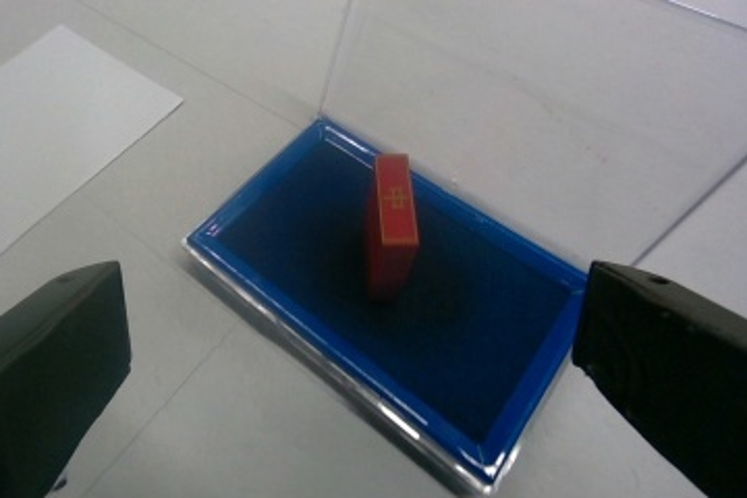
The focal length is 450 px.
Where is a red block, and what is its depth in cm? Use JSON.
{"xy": [393, 223], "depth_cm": 12.6}
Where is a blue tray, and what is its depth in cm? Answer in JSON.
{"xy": [254, 200], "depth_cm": 18.2}
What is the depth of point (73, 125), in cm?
22.8
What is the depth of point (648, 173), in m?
0.20
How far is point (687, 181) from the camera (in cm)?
19.9
